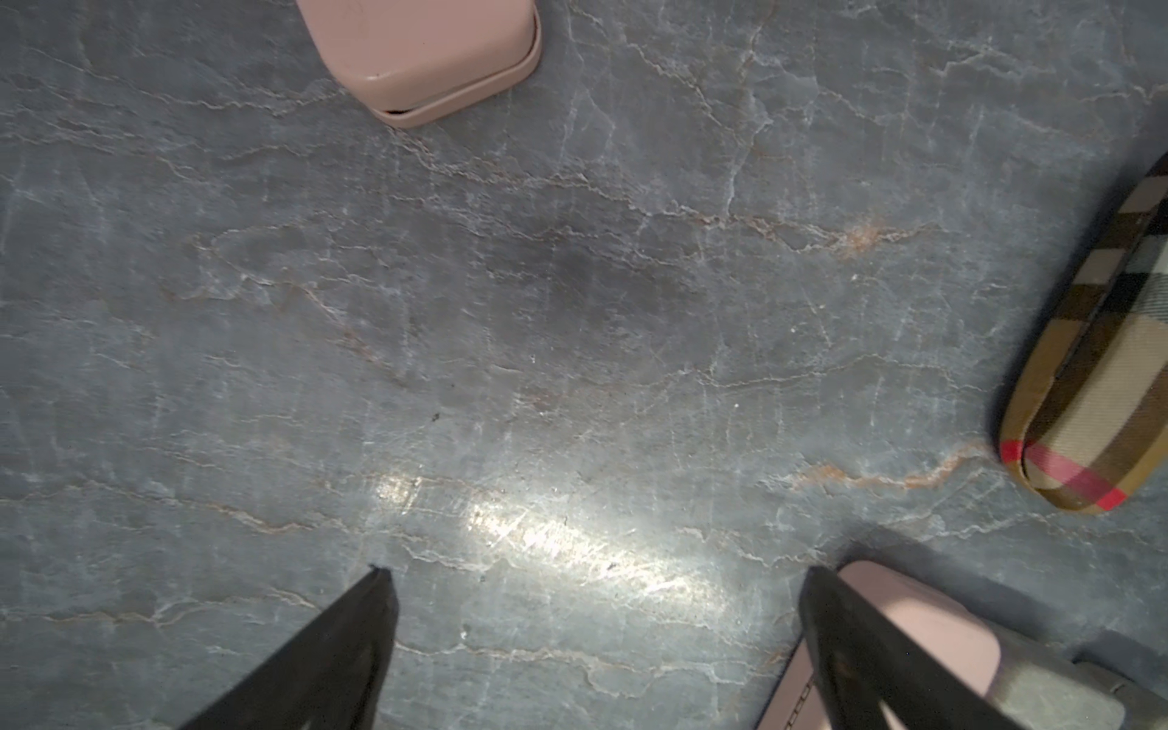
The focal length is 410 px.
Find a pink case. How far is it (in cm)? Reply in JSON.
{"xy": [420, 56], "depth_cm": 12.3}
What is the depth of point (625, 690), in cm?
19.0
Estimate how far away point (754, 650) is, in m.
0.195
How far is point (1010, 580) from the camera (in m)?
0.208
